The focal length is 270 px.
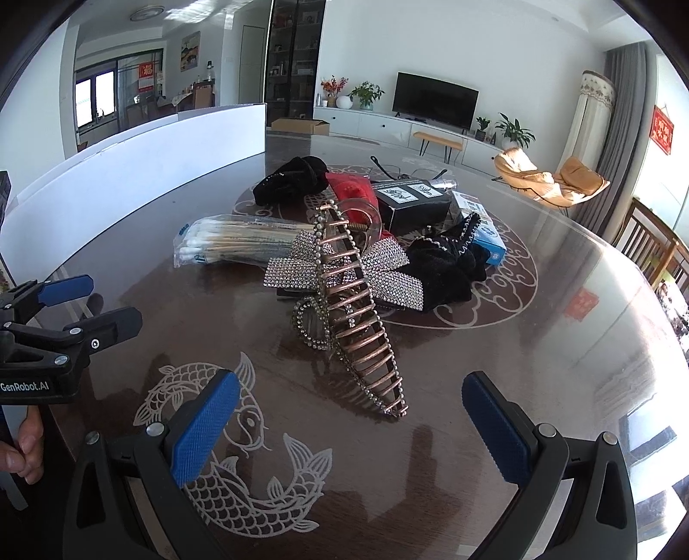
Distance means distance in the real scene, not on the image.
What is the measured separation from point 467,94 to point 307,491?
309.9 centimetres

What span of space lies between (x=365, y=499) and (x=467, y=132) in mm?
3090

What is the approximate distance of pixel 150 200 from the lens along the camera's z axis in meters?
0.267

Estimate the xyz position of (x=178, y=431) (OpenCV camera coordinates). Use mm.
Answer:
(-52, 41, 61)

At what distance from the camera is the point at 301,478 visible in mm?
97

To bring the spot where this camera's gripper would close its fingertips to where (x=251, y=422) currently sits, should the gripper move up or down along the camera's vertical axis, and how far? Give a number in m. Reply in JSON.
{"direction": "down", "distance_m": 0.025}

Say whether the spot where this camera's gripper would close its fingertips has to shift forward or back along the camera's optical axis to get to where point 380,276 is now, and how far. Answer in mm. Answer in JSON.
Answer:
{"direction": "forward", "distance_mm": 27}

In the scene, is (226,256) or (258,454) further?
(226,256)

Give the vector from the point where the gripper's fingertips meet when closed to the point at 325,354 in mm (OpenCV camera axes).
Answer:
(-14, -4, 19)

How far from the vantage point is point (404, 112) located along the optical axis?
2357mm

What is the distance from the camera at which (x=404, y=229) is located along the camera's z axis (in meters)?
0.249

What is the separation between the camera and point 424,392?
0.136 meters

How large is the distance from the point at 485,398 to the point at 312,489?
83 millimetres

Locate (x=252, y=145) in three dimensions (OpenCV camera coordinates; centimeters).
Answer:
(-17.4, -27.4, 40.0)

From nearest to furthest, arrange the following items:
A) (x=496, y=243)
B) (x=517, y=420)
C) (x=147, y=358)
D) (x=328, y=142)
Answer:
(x=517, y=420) → (x=147, y=358) → (x=496, y=243) → (x=328, y=142)

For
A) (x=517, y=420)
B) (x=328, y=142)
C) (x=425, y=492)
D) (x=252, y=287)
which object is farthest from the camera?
(x=328, y=142)

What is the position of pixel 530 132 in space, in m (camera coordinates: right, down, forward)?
(1.877, -1.703, 1.856)

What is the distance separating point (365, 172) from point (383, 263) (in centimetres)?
28.9

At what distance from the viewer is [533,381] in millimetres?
144

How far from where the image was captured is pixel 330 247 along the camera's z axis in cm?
11.6

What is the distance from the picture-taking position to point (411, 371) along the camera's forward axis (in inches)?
5.73

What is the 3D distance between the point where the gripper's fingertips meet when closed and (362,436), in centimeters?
3.4

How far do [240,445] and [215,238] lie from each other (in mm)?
146

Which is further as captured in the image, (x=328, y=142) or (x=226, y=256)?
(x=328, y=142)

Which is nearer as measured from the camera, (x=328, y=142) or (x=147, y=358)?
(x=147, y=358)

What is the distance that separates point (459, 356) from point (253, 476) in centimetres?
13.6

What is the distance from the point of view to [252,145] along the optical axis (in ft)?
1.321
